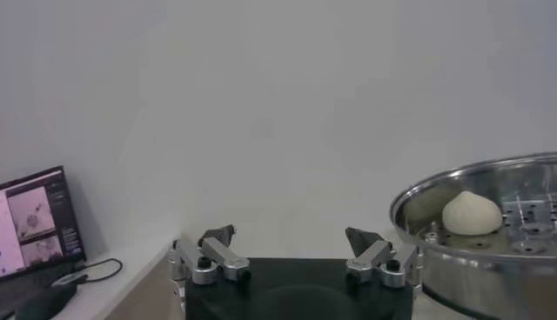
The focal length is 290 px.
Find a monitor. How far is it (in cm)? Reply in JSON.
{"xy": [39, 232], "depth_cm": 74.0}
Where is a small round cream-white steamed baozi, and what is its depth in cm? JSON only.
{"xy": [473, 218], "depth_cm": 40.9}
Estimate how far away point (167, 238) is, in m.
0.718
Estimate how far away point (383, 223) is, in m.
0.701
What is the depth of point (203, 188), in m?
0.730
